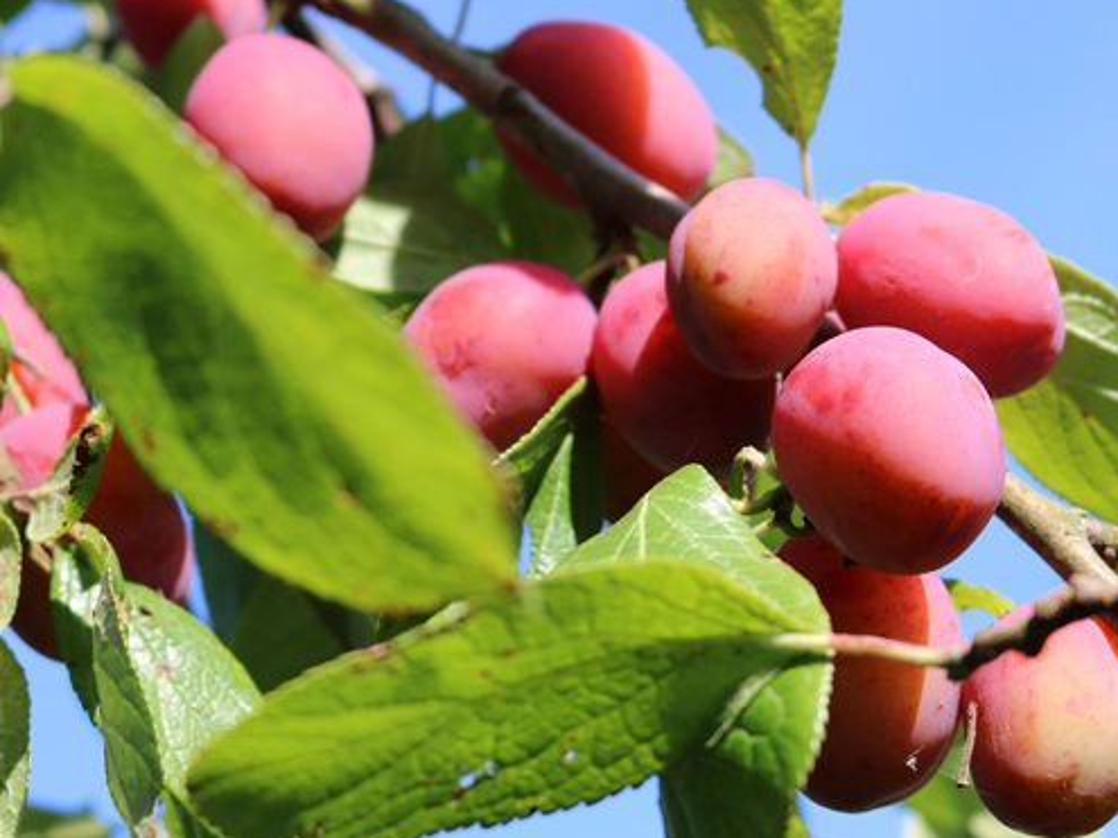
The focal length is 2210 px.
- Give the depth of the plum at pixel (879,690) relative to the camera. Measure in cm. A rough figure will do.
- around 41 centimeters
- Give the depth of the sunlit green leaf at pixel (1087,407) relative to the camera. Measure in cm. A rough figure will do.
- around 54 centimeters
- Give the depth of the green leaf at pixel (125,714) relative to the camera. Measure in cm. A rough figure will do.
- around 41 centimeters
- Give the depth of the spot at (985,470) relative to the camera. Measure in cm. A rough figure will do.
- around 40 centimeters
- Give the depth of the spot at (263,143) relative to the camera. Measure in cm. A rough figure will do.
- around 53 centimeters
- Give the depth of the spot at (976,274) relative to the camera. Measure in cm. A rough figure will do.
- around 44 centimeters
